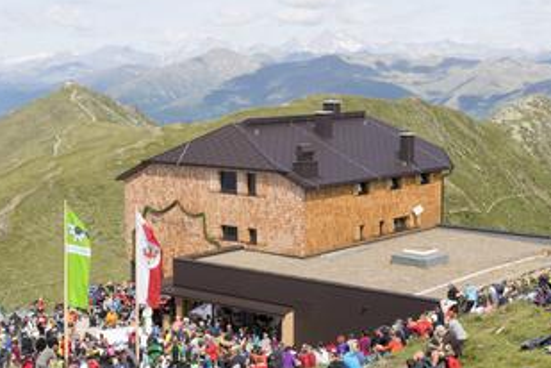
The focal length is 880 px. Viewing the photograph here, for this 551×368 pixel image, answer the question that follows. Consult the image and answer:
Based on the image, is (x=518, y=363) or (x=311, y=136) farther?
(x=311, y=136)

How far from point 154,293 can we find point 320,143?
2592 cm

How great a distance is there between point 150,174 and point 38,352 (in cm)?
2565

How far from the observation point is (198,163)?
6044cm

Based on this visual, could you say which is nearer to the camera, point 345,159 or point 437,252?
point 437,252

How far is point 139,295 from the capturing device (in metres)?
36.8

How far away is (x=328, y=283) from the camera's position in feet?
145

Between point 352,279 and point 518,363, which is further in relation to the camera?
point 352,279

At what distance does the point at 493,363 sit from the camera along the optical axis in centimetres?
2590

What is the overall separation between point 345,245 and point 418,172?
8578mm

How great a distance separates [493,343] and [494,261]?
2243cm

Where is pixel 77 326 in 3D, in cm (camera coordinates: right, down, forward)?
(-1111, 799, 4969)

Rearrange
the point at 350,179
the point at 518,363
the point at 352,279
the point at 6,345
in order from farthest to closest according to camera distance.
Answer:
1. the point at 350,179
2. the point at 352,279
3. the point at 6,345
4. the point at 518,363

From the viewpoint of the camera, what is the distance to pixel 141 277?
121 ft

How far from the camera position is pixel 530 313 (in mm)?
31515

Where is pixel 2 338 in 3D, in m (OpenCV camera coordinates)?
(-11.67, 6.62, 37.94)

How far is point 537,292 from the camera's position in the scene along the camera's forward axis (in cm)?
3468

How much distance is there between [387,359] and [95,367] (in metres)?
12.2

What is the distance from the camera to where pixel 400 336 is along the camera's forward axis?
34.6 metres

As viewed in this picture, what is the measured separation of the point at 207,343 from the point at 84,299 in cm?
548

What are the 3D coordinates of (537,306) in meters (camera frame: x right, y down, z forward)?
(9.92, 4.62, 32.87)

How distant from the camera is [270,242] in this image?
186 feet

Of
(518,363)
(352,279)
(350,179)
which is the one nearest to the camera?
(518,363)
